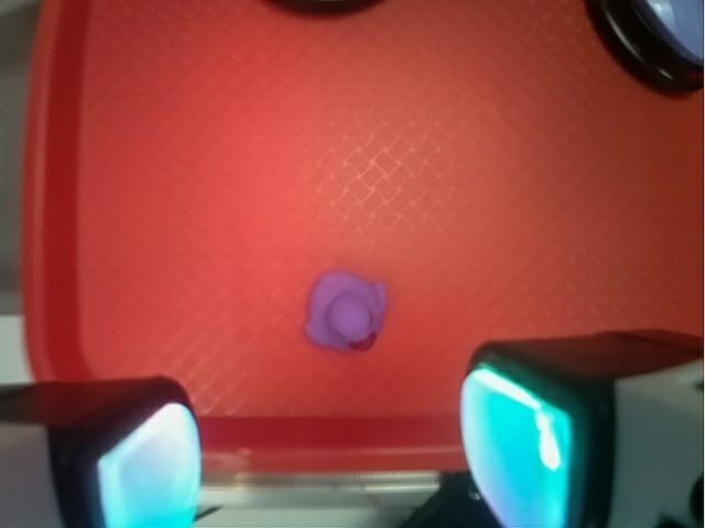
How far away from the viewer does the point at column 499, row 191 sit?

Its depth is about 15.9 cm.

How far away does the purple duck at pixel column 346, row 312 sit from the point where this was shot?

13.3 cm.

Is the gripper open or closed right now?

It is open.

please estimate depth for the point at column 336, row 439

Approximately 15.0 cm.

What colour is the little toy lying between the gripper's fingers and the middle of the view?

The little toy is purple.

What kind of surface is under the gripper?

It is a red tray with a raised rim and a woven-looking texture.

